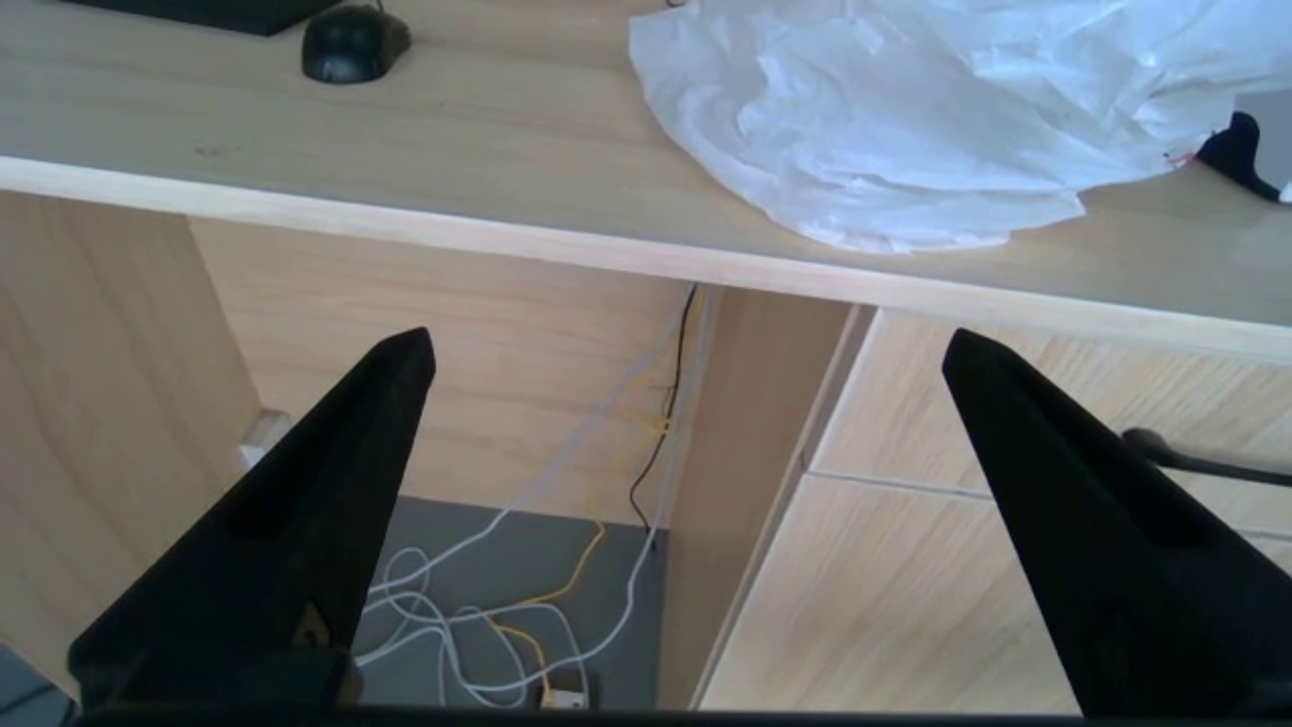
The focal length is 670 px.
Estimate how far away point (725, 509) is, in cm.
63.1
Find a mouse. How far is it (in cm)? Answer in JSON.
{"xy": [356, 37], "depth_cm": 37.9}
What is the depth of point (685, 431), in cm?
101.4
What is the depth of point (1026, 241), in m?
0.32
